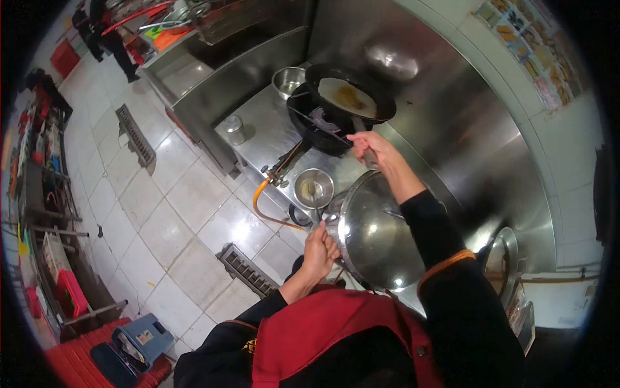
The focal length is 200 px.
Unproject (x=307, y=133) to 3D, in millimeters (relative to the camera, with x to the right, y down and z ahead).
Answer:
(5, -202, 630)

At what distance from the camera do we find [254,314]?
0.34 metres

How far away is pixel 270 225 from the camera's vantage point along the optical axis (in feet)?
4.24

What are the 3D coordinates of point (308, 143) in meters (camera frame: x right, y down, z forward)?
(0.008, -0.175, 0.668)

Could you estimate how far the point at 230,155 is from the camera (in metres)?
1.03

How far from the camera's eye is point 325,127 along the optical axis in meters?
0.68

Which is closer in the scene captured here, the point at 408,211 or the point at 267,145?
the point at 408,211

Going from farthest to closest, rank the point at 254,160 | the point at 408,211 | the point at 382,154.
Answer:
the point at 254,160 > the point at 382,154 > the point at 408,211

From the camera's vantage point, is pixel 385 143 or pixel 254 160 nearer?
pixel 385 143

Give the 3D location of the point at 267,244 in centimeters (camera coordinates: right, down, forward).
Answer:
(-25.6, 33.0, 128.0)

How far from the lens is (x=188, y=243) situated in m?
1.20

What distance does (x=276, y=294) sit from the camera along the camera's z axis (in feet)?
1.18

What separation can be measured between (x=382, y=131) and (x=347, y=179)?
29.3 cm

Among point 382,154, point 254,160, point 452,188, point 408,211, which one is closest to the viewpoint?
point 408,211

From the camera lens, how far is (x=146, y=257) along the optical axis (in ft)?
3.61

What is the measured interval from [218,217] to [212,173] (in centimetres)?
31.8

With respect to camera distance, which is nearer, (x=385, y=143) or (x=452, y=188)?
(x=385, y=143)

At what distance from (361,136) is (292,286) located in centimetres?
33.4

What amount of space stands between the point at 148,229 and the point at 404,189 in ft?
5.31

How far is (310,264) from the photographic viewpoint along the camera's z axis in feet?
1.24

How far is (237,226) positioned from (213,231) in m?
0.18

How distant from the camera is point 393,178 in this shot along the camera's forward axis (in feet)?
1.13

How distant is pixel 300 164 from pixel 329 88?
0.29m
